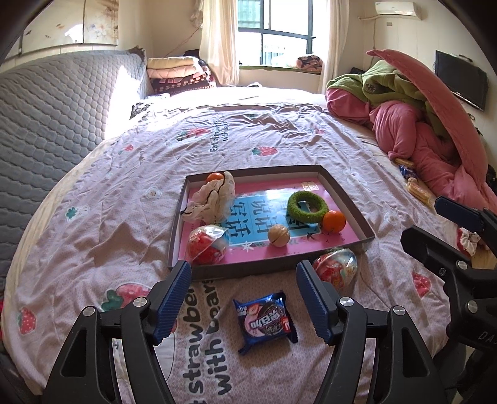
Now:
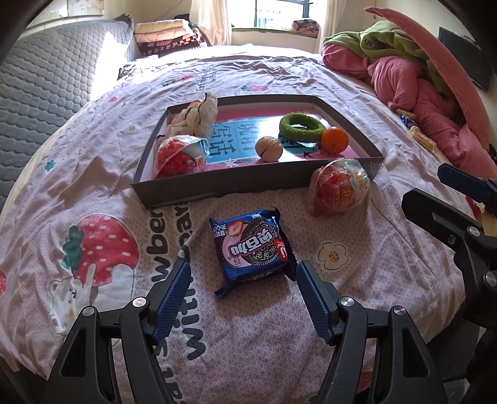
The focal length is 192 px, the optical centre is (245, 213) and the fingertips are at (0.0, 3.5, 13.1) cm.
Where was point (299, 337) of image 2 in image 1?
[296, 379]
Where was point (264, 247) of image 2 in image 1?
[273, 323]
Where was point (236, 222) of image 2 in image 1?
[254, 304]
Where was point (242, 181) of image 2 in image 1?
[257, 268]
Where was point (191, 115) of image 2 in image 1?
[212, 199]
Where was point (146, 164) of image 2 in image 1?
[175, 243]
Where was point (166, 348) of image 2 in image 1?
[202, 387]
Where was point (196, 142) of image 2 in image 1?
[221, 236]
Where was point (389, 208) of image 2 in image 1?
[374, 280]
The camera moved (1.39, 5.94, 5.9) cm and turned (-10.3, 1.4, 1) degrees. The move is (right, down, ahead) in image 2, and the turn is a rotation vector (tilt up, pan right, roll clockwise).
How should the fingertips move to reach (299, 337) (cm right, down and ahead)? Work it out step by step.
Match in image 1: (296, 379)
Lens distortion: too large to triangulate
Depth ≈ 11.8 cm
Right of the camera ≈ 4.1 cm
Down from the camera ≈ 9.3 cm
Offset = (right, down, depth) - fingertips = (4.1, 9.3, 11.8) - (0.0, 3.5, 13.1) = (4.1, 5.8, -1.3) cm
Would the fingertips close on that exact spot? no
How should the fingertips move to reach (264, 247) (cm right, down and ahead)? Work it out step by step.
Match in image 1: (273, 323)
Lens distortion: too large to triangulate
Depth ≈ 14.7 cm
Right of the camera = (x - centre x) × depth / focal length = (264 - 245) × 14.7 / 192 = 1.5 cm
Down from the camera = (y - centre y) × depth / focal length = (247 - 213) × 14.7 / 192 = 2.6 cm
Offset = (right, down, depth) - fingertips = (1.5, 2.6, 14.7) - (0.0, 3.5, 13.1) = (1.5, -0.9, 1.6) cm
Would the fingertips close on that exact spot? no
